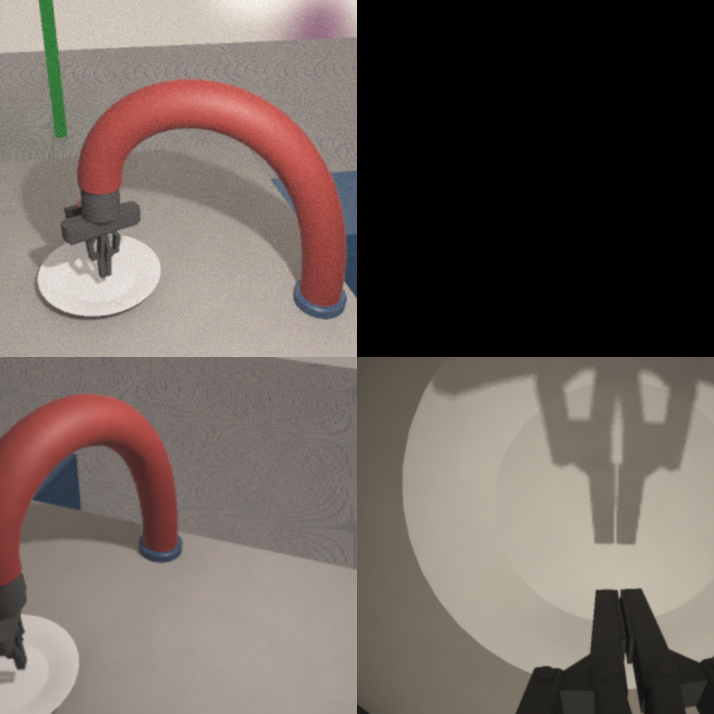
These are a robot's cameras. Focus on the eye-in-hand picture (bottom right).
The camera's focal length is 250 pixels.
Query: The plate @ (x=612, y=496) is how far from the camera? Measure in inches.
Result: approx. 4.3 inches
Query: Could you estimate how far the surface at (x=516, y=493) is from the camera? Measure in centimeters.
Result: approx. 12.0 centimeters
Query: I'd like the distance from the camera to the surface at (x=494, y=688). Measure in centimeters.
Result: approx. 19.6 centimeters
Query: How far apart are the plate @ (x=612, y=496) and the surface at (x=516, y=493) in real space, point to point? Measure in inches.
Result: approx. 1.8 inches
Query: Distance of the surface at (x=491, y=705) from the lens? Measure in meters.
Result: approx. 0.212 meters
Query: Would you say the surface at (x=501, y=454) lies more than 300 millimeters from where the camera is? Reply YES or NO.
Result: NO
